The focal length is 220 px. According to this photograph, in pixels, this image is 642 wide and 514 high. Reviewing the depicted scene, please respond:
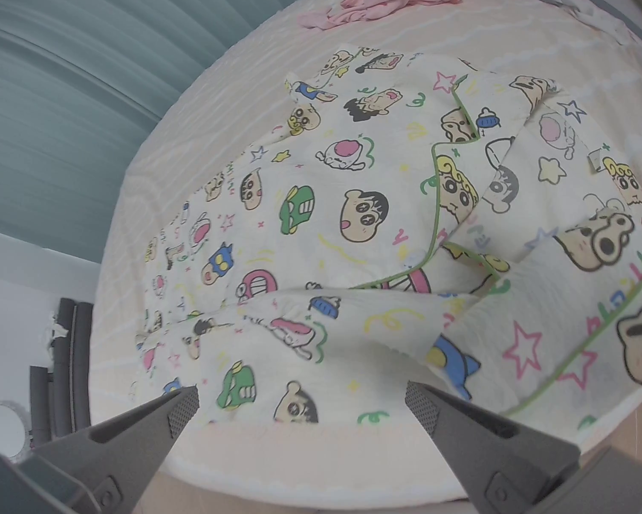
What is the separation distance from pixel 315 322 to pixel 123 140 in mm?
1715

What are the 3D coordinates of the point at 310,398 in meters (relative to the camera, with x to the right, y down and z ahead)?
(-0.006, 0.098, 0.135)

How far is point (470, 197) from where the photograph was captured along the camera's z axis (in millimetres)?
139

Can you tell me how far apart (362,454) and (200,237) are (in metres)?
0.298

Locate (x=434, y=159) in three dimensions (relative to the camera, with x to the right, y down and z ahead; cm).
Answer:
(8.2, -7.0, 14.5)

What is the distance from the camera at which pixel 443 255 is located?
0.135 m

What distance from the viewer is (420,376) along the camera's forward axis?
0.112 m

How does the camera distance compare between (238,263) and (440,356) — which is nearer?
(440,356)

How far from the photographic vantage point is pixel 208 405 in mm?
169

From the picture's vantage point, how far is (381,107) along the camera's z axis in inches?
7.94

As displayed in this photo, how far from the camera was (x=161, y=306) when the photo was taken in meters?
0.283

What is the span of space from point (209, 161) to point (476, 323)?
1.443 ft

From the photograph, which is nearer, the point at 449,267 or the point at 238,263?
the point at 449,267

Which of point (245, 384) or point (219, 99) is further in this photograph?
point (219, 99)

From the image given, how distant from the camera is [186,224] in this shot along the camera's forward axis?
11.69 inches

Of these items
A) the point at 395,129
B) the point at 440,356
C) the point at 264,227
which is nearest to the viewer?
the point at 440,356

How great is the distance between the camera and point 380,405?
0.118 meters

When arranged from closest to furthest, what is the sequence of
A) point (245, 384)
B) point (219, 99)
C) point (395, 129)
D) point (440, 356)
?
point (440, 356)
point (245, 384)
point (395, 129)
point (219, 99)

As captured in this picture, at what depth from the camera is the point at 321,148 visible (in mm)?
222

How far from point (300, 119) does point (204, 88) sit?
72.9cm

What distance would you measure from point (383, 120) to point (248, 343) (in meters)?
0.238

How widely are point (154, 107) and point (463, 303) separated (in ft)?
5.457

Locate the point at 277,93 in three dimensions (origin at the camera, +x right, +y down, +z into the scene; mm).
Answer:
(-66, -280, 326)
